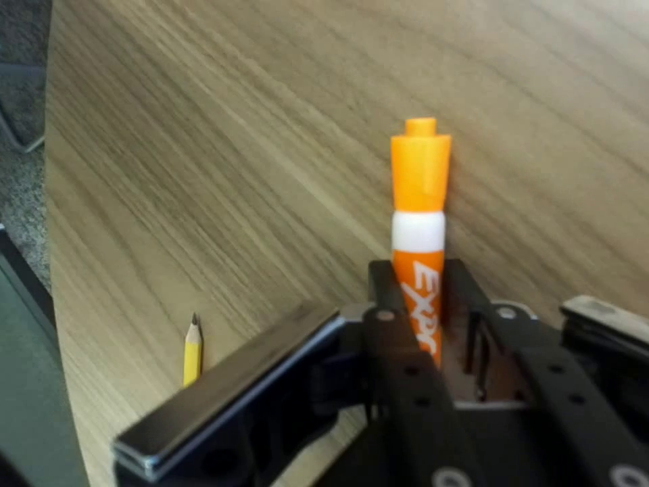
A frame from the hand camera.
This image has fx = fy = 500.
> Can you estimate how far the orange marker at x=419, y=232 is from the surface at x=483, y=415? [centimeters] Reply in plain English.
The segment joining the surface at x=483, y=415 and the orange marker at x=419, y=232 has a length of 7.3 centimeters.
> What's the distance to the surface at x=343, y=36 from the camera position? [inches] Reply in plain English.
The camera is separated from the surface at x=343, y=36 by 6.9 inches.
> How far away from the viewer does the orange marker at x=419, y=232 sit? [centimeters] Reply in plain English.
Seen from the camera, the orange marker at x=419, y=232 lies at a depth of 15.7 centimeters.
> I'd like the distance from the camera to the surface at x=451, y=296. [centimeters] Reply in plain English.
From the lens, the surface at x=451, y=296 is about 15.4 centimeters away.
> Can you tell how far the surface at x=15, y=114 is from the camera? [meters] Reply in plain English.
The distance from the camera to the surface at x=15, y=114 is 1.670 meters.
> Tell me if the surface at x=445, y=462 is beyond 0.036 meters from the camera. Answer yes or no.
yes
